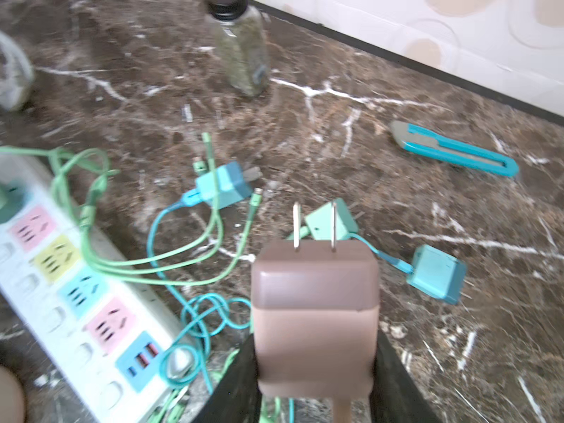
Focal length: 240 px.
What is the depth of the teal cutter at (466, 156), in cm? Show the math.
True span: about 15.7 cm
Endpoints: (391, 130), (516, 174)
Apparent span = sqrt((516 - 391)^2 + (174 - 130)^2) = 133 px
Distance from the camera = focal length * true span / apparent span = 240 * 15.7 / 133 = 28.3 cm
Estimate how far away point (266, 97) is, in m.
0.315
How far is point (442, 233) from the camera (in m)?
0.271
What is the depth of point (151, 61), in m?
0.326
